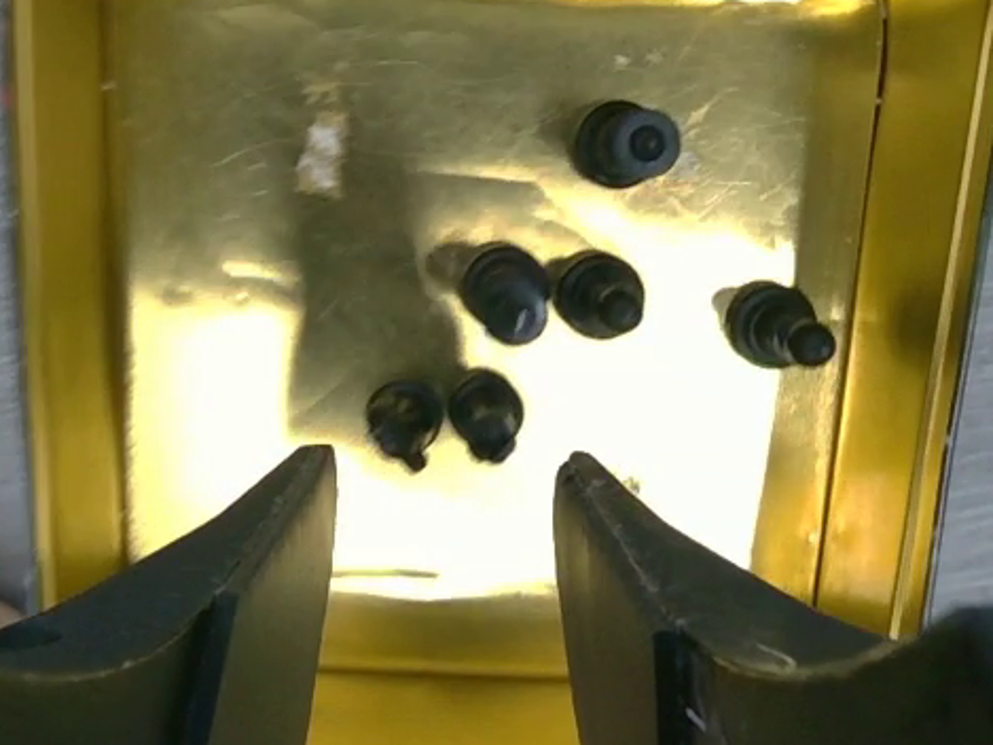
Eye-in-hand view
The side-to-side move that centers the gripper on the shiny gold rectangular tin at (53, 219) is 0.073 meters left.
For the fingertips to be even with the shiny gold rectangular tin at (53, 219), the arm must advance 0.048 meters.
